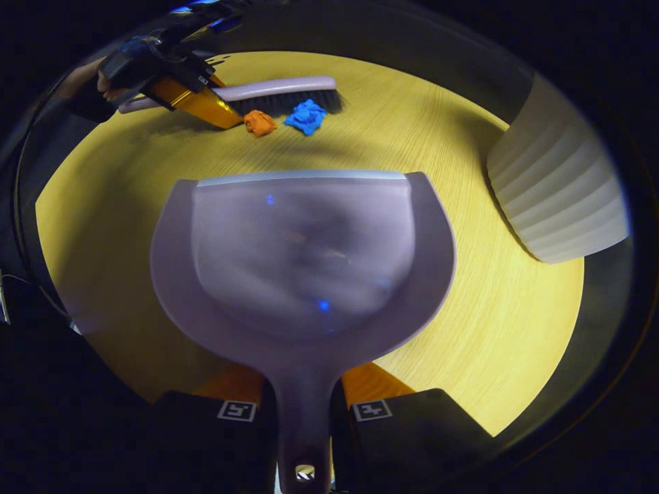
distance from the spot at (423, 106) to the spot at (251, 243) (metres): 0.346
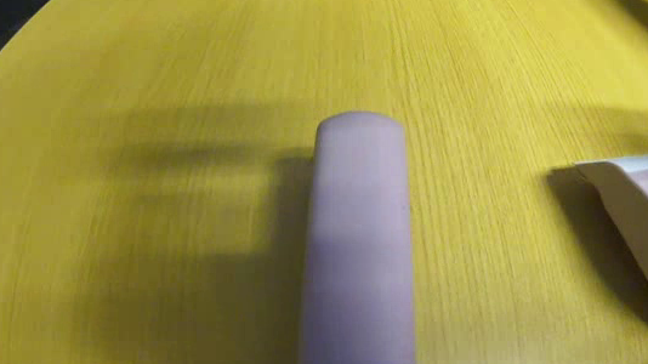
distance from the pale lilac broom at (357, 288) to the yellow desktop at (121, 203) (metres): 0.162
